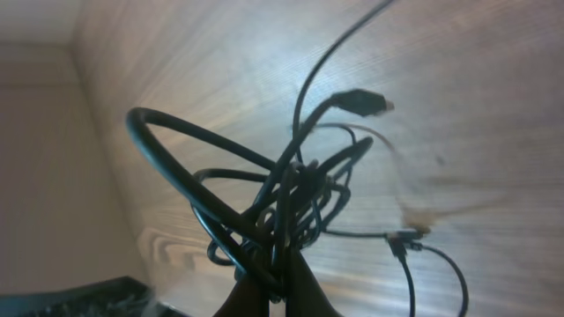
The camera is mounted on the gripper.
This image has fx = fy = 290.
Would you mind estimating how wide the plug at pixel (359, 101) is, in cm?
Probably around 2.4 centimeters.
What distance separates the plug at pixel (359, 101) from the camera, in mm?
Somewhere near 281 millimeters.
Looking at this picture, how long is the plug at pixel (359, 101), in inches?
I'd say 2.4 inches.
